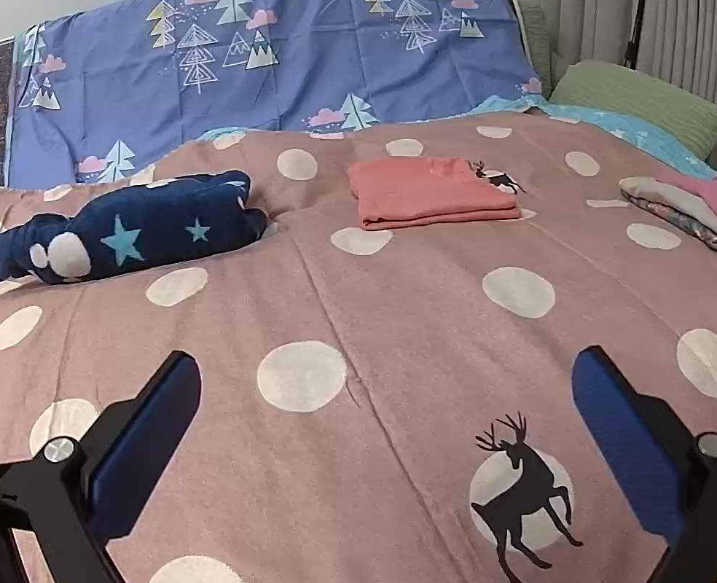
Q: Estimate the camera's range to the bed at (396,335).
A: about 36.5cm
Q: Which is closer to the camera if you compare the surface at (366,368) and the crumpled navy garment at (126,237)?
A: the surface at (366,368)
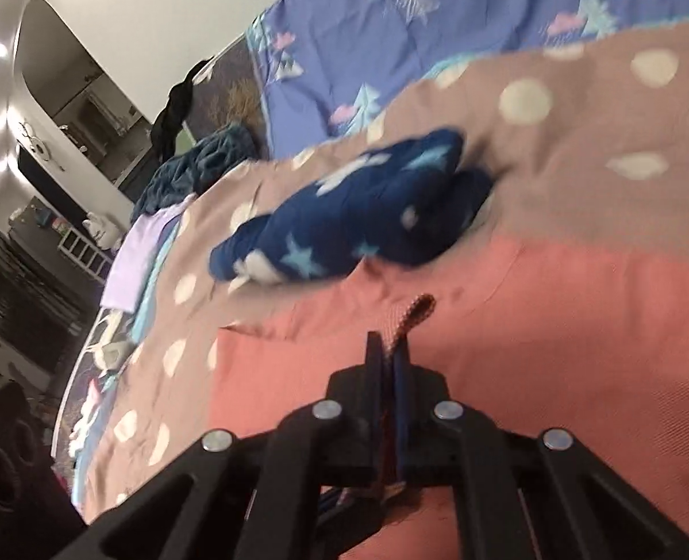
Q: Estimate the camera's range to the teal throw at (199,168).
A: about 107.4cm
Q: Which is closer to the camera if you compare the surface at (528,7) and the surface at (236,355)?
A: the surface at (236,355)
